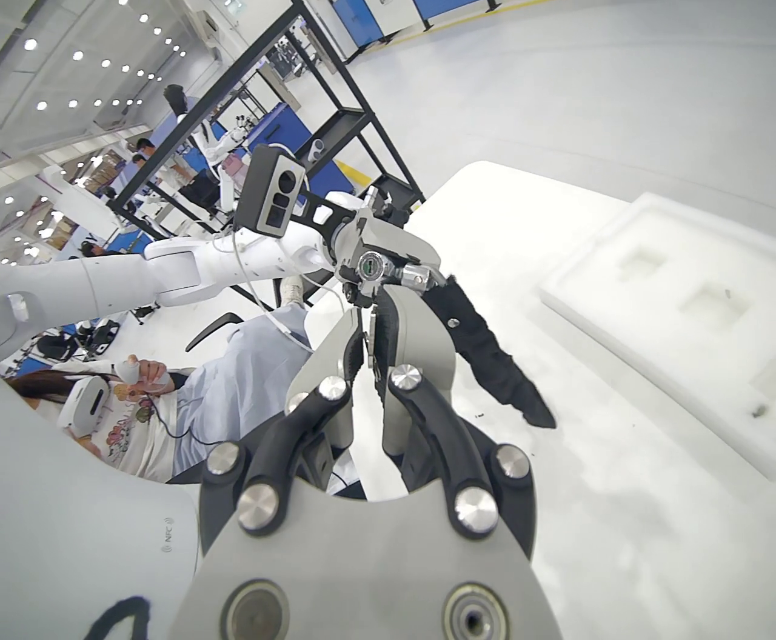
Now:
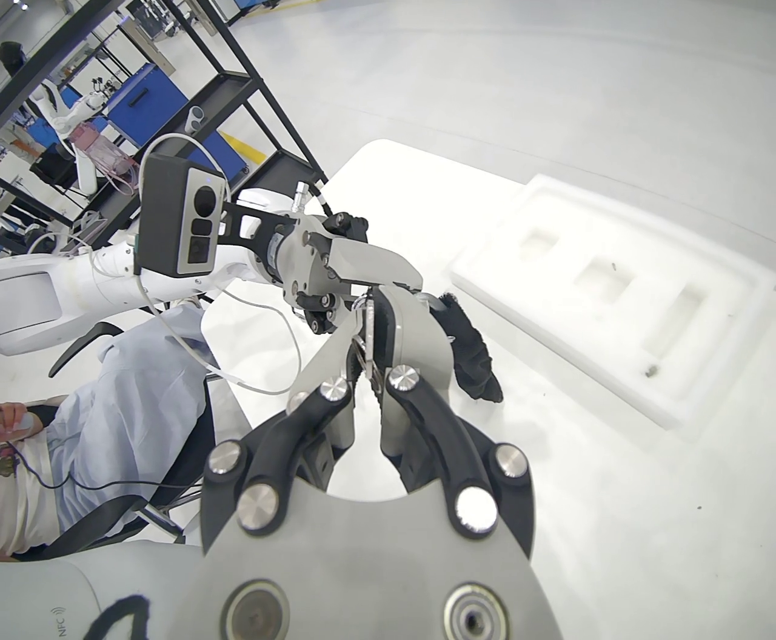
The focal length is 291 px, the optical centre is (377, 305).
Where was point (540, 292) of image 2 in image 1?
[638, 316]
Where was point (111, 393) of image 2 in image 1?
[232, 368]
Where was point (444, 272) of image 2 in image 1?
[533, 290]
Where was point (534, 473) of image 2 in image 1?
[611, 507]
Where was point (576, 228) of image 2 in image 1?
[687, 250]
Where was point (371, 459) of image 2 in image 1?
hidden
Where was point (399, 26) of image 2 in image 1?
[506, 50]
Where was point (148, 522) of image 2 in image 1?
hidden
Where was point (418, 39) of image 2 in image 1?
[525, 59]
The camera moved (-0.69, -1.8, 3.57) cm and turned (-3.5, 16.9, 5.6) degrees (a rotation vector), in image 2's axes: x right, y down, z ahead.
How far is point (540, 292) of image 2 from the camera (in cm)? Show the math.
Match in image 1: (638, 316)
Lens distortion: too large to triangulate
Depth by eye ≈ 36.5 cm
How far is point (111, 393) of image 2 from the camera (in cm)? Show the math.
Match in image 1: (232, 368)
Lens distortion: too large to triangulate
Depth by eye ≈ 53.4 cm
